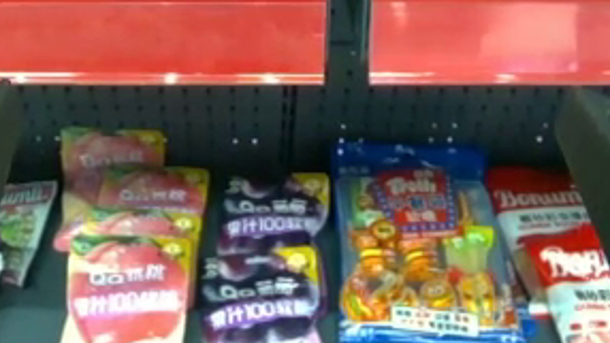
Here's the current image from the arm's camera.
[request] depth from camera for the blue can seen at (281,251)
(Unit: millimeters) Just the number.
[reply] Not in frame
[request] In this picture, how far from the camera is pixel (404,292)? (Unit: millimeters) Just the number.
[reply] 630
